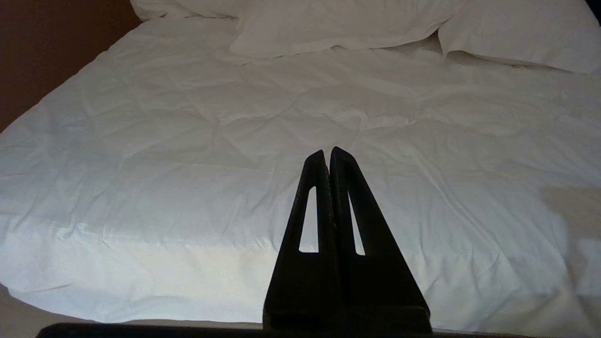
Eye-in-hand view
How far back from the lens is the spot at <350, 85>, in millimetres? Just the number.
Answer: 773
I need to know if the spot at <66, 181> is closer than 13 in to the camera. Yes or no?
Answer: No.
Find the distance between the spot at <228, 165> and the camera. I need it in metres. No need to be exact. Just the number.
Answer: 0.57
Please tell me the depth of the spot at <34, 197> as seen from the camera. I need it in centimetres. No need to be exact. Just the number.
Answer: 55
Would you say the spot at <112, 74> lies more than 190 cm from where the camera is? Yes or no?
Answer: No.
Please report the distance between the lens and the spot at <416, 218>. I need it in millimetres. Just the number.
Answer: 486
